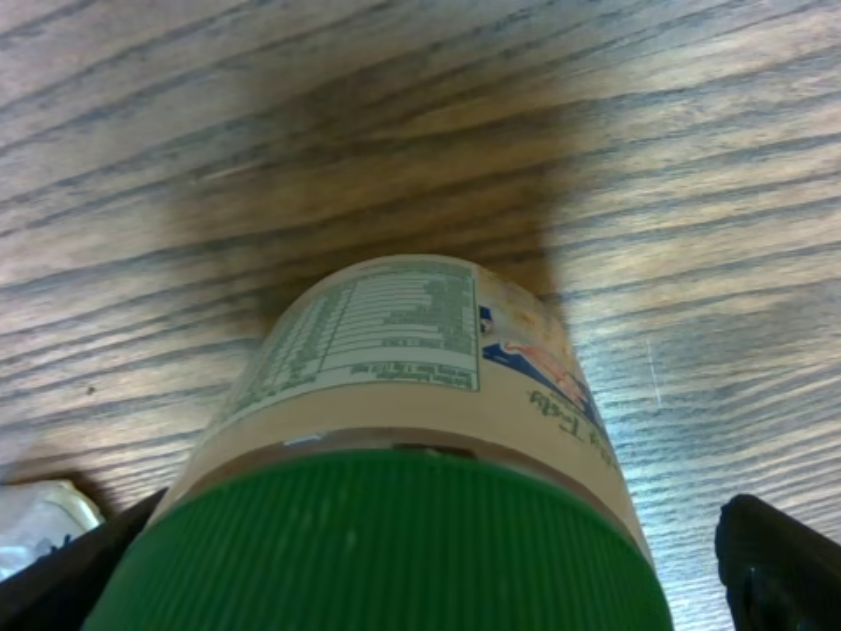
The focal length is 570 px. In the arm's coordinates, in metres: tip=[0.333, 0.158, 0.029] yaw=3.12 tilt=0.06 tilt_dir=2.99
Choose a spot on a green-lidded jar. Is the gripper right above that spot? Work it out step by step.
Green-lidded jar: at (400, 379)
Going straight down, the gripper lands at: (463, 402)
Offset right in the picture ≈ -0.010 m
Offset up in the picture ≈ 0.036 m
Picture right, in the arm's axes = (cos(yaw), sin(yaw)) = (cos(3.12), sin(3.12)) = (-1.000, 0.022)
Picture up, in the arm's axes = (-sin(yaw), cos(yaw)) = (-0.022, -1.000)
Move = offset right · picture right + offset up · picture up = -0.010 · (-1.000, 0.022) + 0.036 · (-0.022, -1.000) = (0.009, -0.036) m
Target = tip + move = (0.333, 0.158) + (0.009, -0.036) = (0.342, 0.122) m
Distance to move = √(0.009² + (-0.036)²) = 0.037 m
Lined up (within 0.02 m)? 0.037 ≥ 0.02, so no
